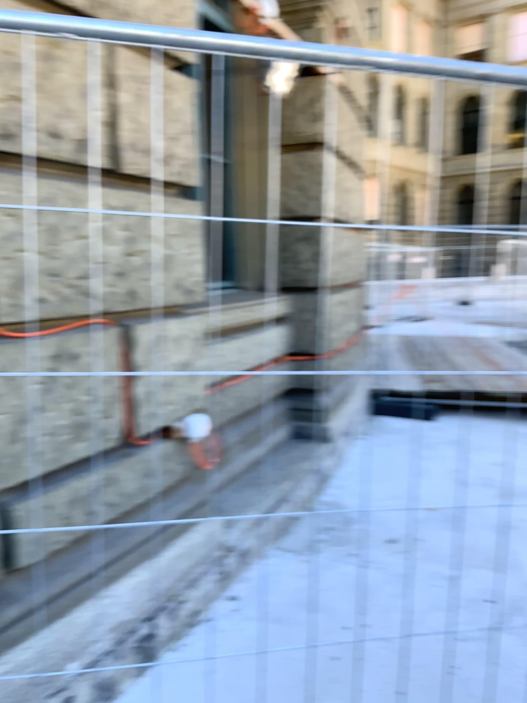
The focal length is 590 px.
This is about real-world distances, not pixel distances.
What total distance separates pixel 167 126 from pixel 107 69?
0.44 metres

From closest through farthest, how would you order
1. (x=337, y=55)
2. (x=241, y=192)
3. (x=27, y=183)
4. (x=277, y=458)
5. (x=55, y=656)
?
(x=337, y=55)
(x=27, y=183)
(x=55, y=656)
(x=277, y=458)
(x=241, y=192)

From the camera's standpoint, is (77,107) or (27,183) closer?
(27,183)

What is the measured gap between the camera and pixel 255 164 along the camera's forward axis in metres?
4.25

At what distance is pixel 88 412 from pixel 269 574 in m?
1.45

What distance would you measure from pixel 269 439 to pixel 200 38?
3.28m

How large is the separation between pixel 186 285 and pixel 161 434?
659 millimetres

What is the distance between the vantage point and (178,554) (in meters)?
2.59

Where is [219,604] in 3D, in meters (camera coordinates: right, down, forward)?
(-0.21, 1.18, 2.73)

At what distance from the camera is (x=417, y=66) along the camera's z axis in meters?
1.21

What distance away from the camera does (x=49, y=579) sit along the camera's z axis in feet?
6.64

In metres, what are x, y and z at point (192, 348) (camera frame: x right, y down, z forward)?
(-0.36, 0.00, 2.94)

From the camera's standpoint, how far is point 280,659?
2.46 meters

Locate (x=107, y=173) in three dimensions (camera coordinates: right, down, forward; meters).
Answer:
(-0.61, -0.68, 2.29)

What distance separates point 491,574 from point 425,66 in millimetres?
2765

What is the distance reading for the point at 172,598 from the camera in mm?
2557

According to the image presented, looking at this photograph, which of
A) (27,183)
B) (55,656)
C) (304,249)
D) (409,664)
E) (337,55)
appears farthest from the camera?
(304,249)

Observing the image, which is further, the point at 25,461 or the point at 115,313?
the point at 115,313

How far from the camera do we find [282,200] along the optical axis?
438 cm

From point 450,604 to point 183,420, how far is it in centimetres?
156

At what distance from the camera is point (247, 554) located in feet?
10.3

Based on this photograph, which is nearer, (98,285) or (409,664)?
(98,285)

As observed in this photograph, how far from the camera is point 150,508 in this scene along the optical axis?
2502 mm
